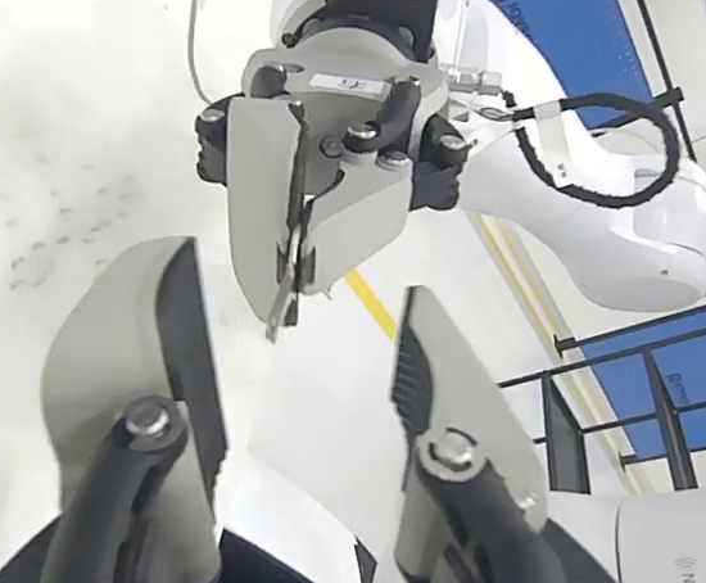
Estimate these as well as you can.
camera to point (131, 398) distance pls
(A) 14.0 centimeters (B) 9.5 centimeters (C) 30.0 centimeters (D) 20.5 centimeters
B
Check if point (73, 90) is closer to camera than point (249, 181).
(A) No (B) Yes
A
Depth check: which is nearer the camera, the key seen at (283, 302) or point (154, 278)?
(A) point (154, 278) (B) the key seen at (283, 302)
A
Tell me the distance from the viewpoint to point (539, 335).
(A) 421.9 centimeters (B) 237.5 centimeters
A
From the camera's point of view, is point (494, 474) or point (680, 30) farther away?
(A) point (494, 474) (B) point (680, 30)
B
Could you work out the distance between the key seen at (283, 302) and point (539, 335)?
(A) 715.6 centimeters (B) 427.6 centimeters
B
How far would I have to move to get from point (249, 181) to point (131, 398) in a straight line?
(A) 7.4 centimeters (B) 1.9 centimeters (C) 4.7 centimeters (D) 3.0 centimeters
A
